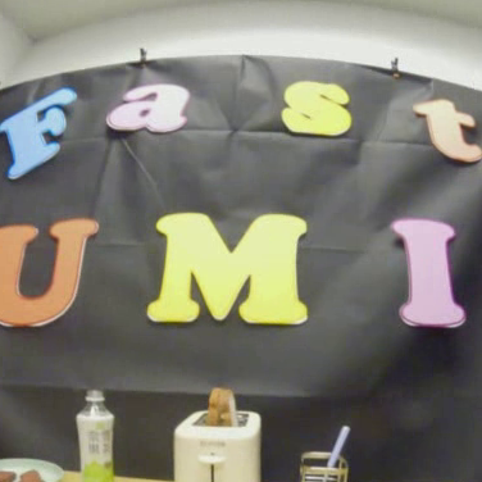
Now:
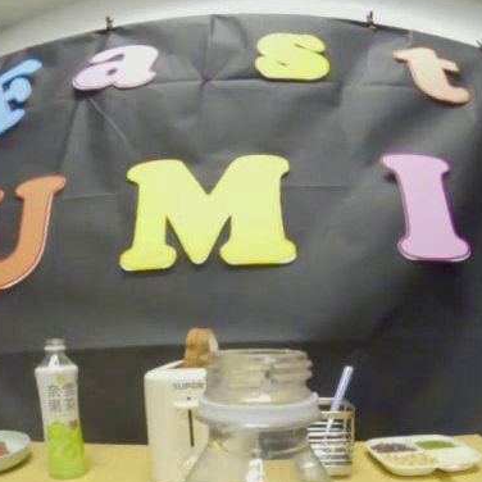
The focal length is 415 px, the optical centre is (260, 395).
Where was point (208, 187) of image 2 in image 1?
[231, 245]
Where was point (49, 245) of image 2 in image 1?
[81, 289]
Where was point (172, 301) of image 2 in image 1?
[193, 352]
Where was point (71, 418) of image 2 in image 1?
[106, 460]
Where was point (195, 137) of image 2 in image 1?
[221, 191]
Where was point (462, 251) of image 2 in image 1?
[458, 318]
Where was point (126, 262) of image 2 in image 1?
[153, 313]
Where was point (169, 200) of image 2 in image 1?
[195, 255]
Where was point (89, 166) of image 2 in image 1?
[120, 211]
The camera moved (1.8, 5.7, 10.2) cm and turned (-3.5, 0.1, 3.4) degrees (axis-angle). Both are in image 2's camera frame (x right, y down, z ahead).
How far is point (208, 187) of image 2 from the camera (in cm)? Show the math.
In image 1: (231, 245)
Lens distortion: too large to triangulate
Estimated depth ≈ 75.1 cm
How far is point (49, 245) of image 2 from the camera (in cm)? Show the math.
In image 1: (81, 289)
Lens distortion: too large to triangulate
Estimated depth ≈ 73.5 cm
